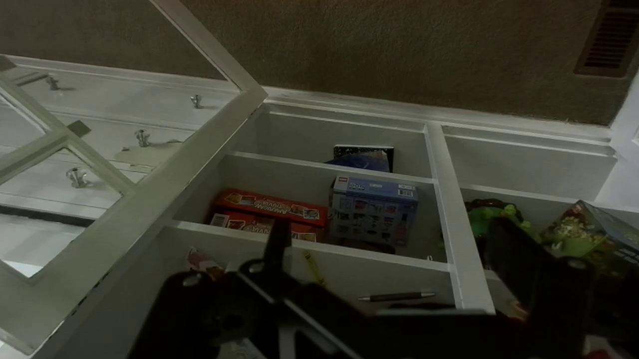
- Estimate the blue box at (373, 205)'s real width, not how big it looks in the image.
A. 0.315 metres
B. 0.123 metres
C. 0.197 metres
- C. 0.197 metres
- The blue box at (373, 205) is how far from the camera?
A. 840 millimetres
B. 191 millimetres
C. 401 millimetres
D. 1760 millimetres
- A. 840 millimetres
